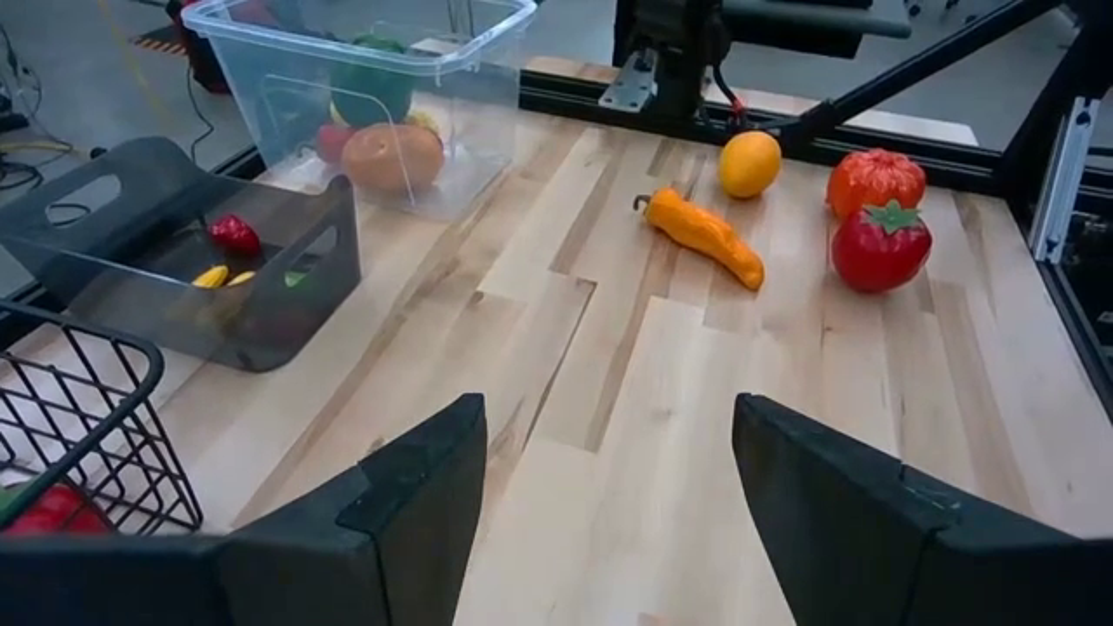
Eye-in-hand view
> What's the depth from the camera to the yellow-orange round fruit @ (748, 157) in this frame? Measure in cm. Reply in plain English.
The yellow-orange round fruit @ (748, 157) is at a depth of 52.8 cm.
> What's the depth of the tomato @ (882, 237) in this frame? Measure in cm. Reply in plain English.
The tomato @ (882, 237) is at a depth of 42.5 cm.
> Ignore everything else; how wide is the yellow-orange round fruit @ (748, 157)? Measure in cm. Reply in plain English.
The real-world width of the yellow-orange round fruit @ (748, 157) is close to 5.6 cm.
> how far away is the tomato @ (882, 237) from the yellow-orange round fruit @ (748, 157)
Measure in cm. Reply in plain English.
The real-world distance between the yellow-orange round fruit @ (748, 157) and the tomato @ (882, 237) is approximately 15.3 cm.
